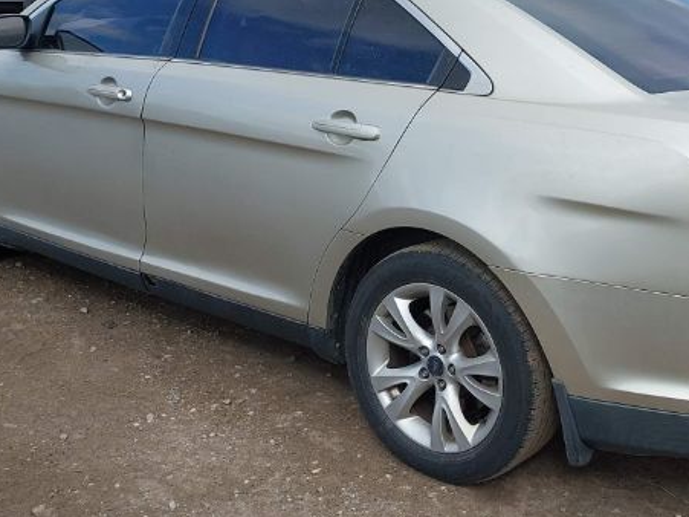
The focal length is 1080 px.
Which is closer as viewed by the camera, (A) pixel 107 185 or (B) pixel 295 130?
(B) pixel 295 130

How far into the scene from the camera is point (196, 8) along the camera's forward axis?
398cm

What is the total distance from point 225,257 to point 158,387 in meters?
0.60

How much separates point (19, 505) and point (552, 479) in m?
1.59

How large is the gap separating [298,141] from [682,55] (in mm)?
1222

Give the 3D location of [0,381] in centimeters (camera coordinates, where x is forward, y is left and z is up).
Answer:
(409, 125, -45)

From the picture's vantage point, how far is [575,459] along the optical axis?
2.99 metres

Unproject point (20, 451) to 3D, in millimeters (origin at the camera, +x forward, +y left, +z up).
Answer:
(3563, 1026, -615)

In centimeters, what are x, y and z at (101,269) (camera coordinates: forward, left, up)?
(434, 95, -4)

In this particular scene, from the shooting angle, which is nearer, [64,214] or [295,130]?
[295,130]

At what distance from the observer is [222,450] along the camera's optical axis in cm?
356

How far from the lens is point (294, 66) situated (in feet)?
11.8

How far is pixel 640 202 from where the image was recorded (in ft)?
8.72

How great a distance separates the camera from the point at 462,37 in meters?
3.18

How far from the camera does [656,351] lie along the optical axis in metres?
2.70

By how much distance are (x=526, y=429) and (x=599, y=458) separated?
594 mm

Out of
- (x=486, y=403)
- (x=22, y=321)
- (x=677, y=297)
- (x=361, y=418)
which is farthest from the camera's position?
(x=22, y=321)

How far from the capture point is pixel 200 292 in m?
3.91

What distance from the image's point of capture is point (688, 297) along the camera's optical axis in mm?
2617

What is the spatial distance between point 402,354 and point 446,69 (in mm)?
887

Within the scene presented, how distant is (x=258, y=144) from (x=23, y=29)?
1484 millimetres

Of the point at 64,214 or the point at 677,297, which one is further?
the point at 64,214

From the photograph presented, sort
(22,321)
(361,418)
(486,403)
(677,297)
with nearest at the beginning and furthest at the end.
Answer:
(677,297) → (486,403) → (361,418) → (22,321)
